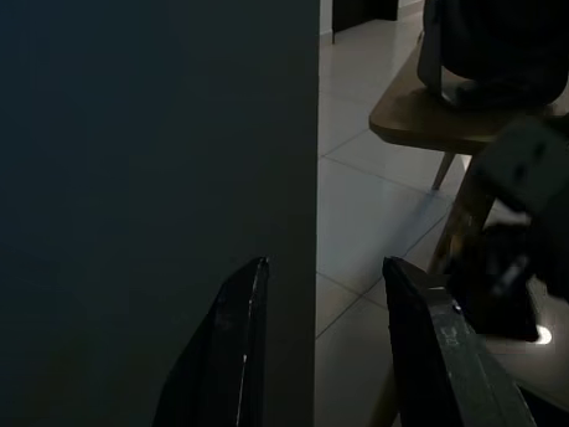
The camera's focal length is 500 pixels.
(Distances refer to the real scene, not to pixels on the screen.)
Query: What is the direct line distance between pixel (213, 319) and pixel (279, 178)?
Result: I get 30.9 cm.
Query: What is the direct line distance between pixel (53, 119) and pixel (200, 17)?
Result: I get 10.1 cm.
Query: What is the direct line distance between pixel (221, 338) and pixel (96, 127)?
Result: I get 20.4 cm.
Query: Ranking pixel (53, 119) and pixel (200, 17) by distance from the camera, which comes out farther?
Result: Farther: pixel (200, 17)
Query: What's the camera's distance to pixel (96, 127)?
Result: Estimated at 25.4 cm.
